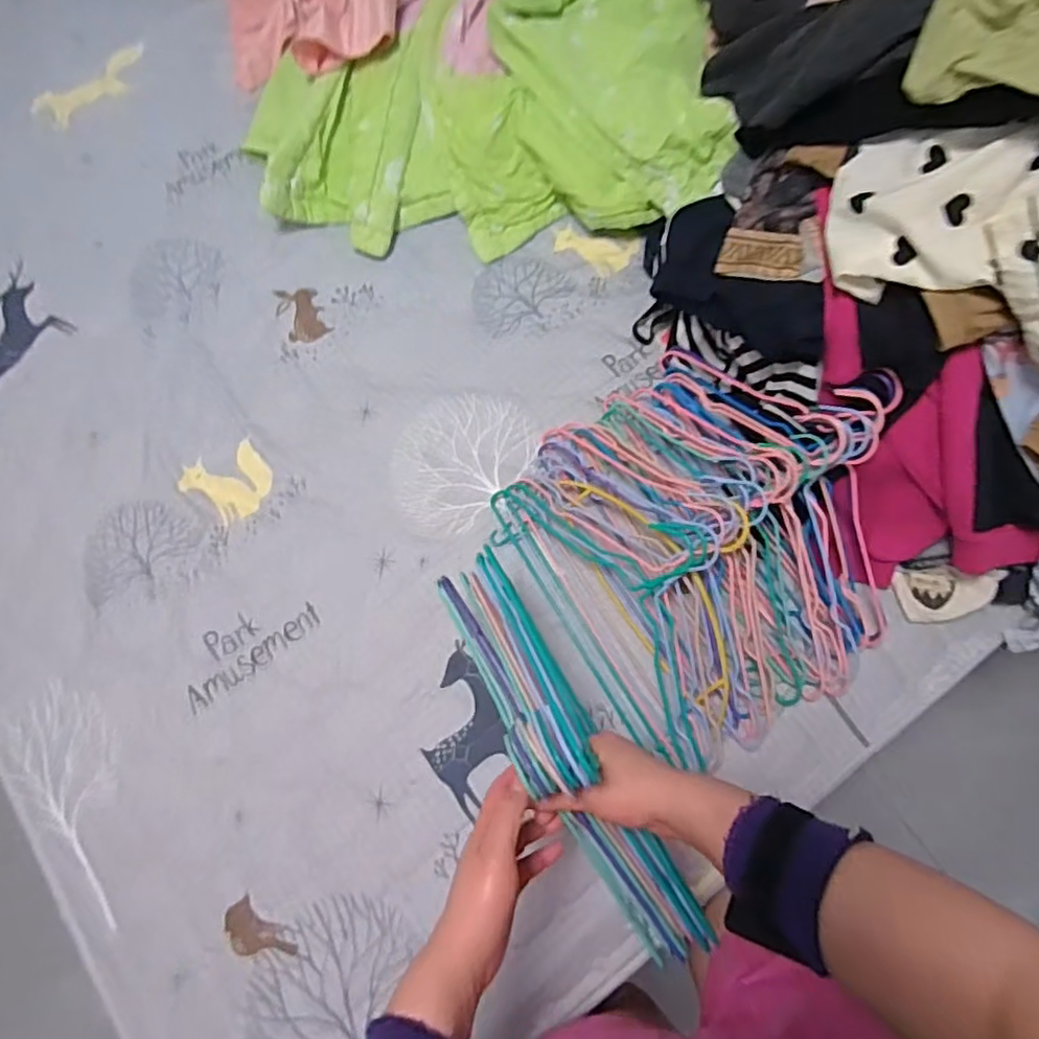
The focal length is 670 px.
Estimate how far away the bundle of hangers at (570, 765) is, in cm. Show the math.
Edges: (459, 576), (683, 961)
True size ~ 37.2 cm
Apparent size = sqrt((683 - 459)**2 + (961 - 576)**2) = 445 px
Depth = focal length * true size / apparent size = 670 * 37.2 / 445 = 56.0 cm
